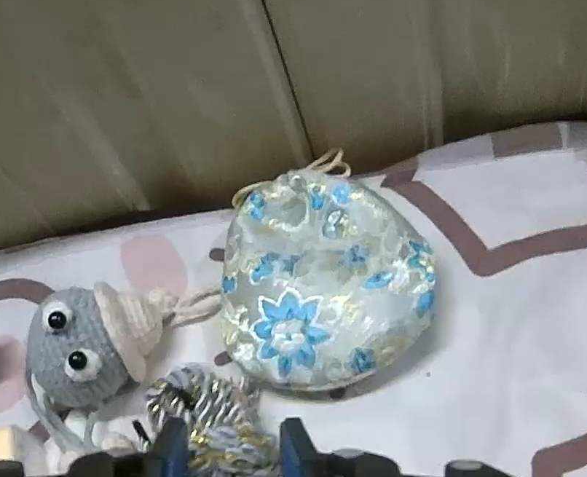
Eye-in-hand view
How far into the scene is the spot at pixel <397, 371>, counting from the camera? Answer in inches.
The spot at pixel <397, 371> sits about 7.9 inches away.
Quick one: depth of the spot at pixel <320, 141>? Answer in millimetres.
261 millimetres or so.
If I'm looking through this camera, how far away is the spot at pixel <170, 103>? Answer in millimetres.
Its depth is about 234 millimetres.
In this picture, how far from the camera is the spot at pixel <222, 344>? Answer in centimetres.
It's about 22.7 centimetres away.
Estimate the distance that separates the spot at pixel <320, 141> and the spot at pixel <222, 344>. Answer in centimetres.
I get 10.7 centimetres.
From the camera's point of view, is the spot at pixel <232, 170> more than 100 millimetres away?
Yep
